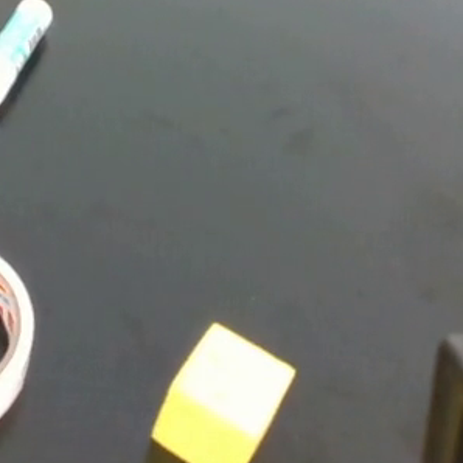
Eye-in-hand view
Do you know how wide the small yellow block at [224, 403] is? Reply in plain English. The small yellow block at [224, 403] measures 0.037 meters across.
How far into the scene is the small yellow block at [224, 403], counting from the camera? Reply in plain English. The range from the camera to the small yellow block at [224, 403] is 0.336 meters.
